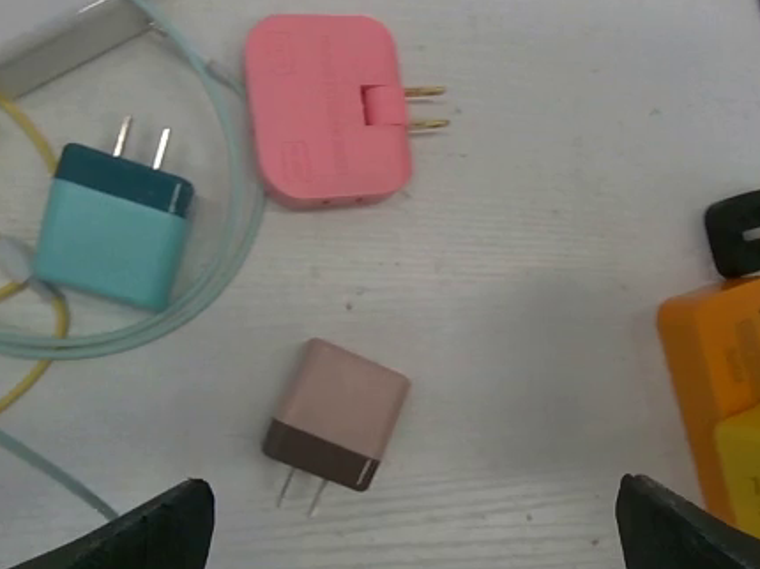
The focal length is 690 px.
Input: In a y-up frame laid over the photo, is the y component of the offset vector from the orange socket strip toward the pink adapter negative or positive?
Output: positive
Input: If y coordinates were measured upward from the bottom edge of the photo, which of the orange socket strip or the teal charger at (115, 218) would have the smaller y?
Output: the orange socket strip
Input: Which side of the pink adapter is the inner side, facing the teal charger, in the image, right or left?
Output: left
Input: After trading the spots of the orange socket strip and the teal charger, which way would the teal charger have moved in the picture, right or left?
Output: right
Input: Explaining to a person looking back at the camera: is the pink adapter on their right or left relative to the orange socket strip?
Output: right
